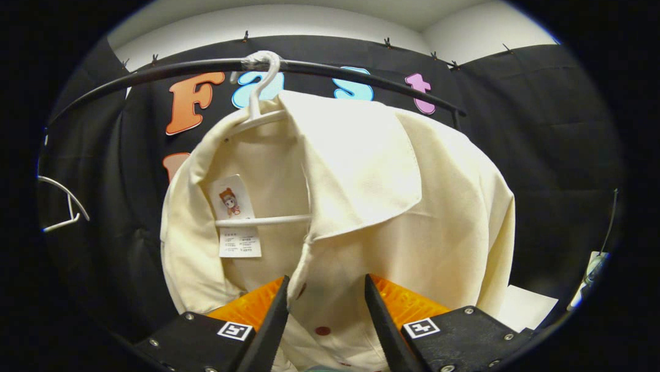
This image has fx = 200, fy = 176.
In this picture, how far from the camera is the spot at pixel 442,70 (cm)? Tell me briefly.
About 95.3 cm.

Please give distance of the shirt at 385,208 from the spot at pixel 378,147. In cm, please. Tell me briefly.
Approximately 4.4 cm.

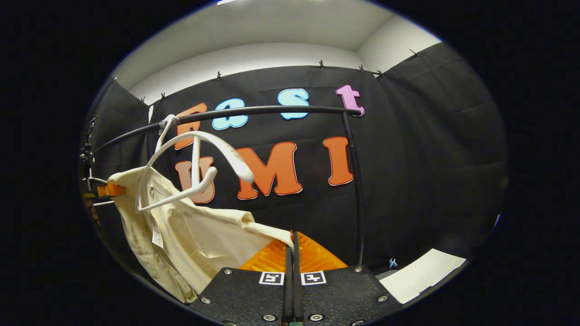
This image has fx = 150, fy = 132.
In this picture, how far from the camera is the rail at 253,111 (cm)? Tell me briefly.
About 27.1 cm.

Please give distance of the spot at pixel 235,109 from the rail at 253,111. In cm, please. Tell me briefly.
Approximately 3.9 cm.

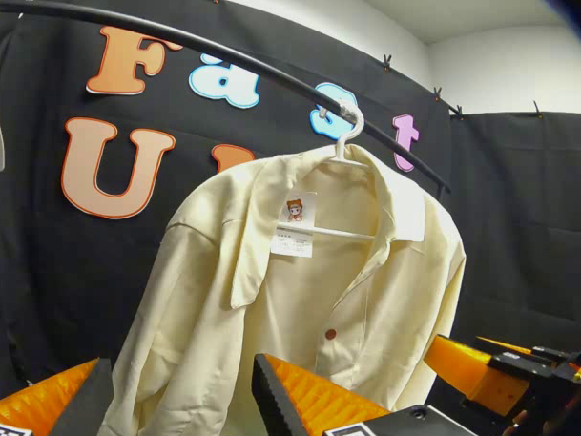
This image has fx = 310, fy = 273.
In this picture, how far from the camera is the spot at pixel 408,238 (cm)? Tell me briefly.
About 33.0 cm.

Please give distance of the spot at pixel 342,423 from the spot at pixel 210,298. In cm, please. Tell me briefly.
Approximately 27.9 cm.

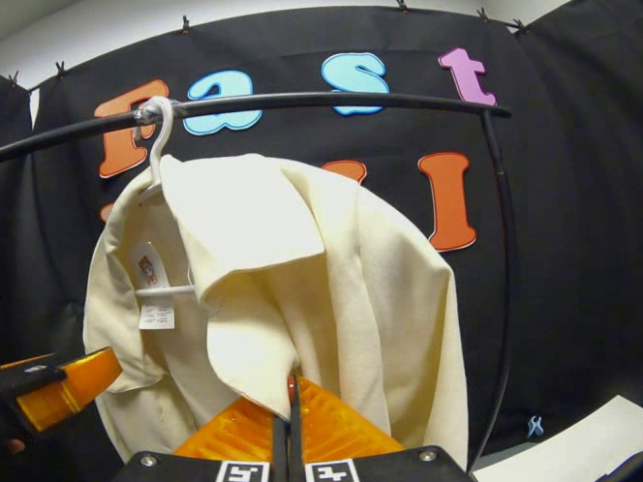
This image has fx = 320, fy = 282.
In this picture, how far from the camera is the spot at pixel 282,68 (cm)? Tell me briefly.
About 83.5 cm.

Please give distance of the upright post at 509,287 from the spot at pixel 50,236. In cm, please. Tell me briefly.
Approximately 116.1 cm.

